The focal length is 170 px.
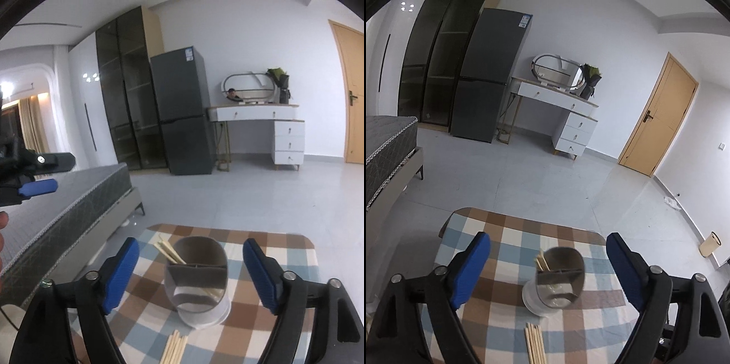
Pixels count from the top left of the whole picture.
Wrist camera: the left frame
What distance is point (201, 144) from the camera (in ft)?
5.695

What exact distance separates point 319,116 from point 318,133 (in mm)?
225

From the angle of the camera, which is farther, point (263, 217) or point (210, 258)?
point (263, 217)

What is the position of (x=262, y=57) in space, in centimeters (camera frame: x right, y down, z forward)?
(91.0, -151.5, 149.5)

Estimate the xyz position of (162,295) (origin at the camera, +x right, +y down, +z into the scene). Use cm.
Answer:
(-5.2, 27.3, 35.1)

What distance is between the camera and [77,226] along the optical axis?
0.765 meters

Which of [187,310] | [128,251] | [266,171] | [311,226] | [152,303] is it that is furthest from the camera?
[266,171]

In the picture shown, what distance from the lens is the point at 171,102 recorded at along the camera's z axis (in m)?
1.623

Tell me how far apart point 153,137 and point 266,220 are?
1.525m

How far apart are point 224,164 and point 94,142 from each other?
189.4cm

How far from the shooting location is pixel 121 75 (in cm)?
173.1

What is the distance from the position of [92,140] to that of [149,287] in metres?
2.474

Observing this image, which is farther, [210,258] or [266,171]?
[266,171]

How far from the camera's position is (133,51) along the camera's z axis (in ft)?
5.073

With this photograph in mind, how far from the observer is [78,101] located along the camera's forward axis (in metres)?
2.098

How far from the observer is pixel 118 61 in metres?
1.652

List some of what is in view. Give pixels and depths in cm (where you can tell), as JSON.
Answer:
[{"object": "glass cabinet", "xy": [126, 98]}, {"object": "white dressing table", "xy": [288, 135], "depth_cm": 143.3}, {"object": "holder", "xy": [197, 283], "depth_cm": 26.9}, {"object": "dark fridge", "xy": [185, 112], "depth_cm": 163.0}, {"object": "bed", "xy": [75, 205], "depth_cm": 76.7}, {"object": "loose chopsticks", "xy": [174, 347]}]

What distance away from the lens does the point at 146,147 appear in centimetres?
207.3
